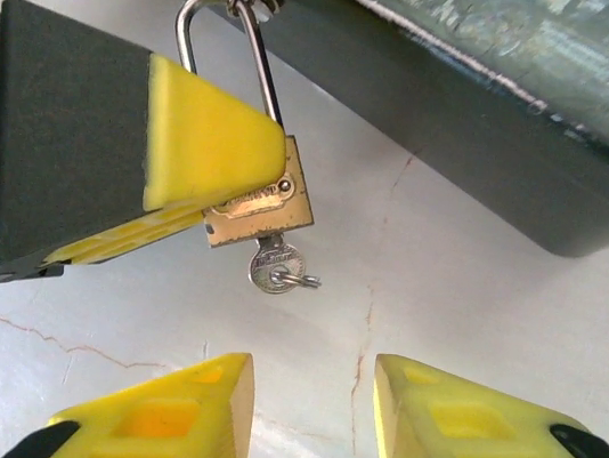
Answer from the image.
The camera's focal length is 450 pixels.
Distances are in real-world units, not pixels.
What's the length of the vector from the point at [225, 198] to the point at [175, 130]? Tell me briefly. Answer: Close to 0.021 m.
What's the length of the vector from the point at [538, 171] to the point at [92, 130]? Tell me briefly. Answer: roughly 0.098 m
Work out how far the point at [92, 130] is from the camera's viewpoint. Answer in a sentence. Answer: The depth is 0.096 m.
